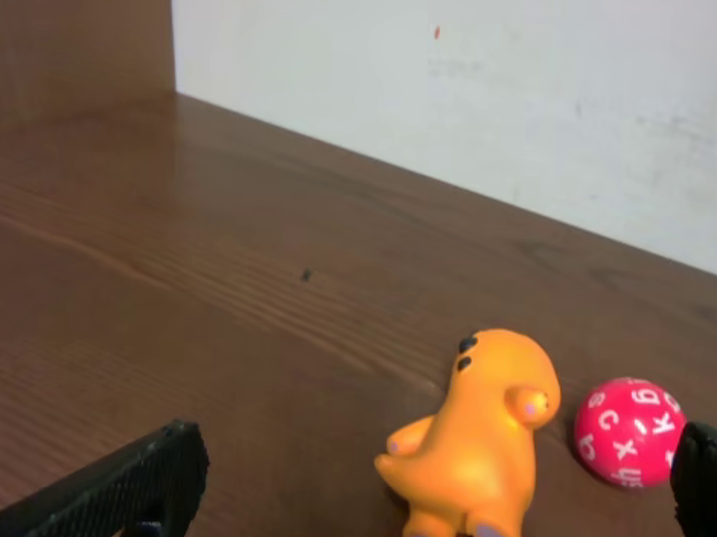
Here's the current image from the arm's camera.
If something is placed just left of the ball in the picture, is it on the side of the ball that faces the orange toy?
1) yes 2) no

1

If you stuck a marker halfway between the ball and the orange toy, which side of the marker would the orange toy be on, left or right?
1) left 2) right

1

